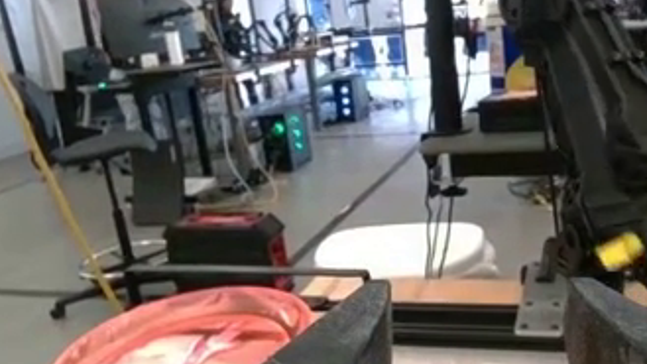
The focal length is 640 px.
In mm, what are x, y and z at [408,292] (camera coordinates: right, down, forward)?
(107, 137, 784)

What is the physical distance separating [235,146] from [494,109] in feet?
11.49

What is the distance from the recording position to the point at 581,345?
91mm

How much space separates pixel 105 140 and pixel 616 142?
2774mm

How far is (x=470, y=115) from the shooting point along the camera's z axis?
1.09 meters

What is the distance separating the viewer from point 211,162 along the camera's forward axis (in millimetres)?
4405

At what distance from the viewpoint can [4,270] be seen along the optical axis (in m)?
3.67

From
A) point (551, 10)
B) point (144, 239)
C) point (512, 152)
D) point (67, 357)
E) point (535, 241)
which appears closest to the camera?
point (67, 357)

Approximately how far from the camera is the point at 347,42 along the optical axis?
5174 millimetres

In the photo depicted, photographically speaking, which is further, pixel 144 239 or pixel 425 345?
pixel 144 239

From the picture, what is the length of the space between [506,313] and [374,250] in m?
0.84

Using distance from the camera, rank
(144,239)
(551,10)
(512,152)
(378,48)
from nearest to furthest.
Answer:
(551,10) → (512,152) → (144,239) → (378,48)

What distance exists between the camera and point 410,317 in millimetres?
720

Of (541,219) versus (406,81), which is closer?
(541,219)

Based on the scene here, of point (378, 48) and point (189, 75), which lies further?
point (378, 48)

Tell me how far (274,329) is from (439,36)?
69.5 centimetres

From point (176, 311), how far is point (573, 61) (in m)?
0.41

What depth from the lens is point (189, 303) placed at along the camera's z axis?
0.47 meters

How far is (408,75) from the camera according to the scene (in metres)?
5.26

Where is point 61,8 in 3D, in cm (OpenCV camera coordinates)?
(-207.9, -139.5, 557.1)

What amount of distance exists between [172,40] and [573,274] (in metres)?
3.68

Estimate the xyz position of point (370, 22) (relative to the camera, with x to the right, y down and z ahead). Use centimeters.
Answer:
(40.0, -128.4, 519.5)

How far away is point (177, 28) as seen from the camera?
405.8 cm
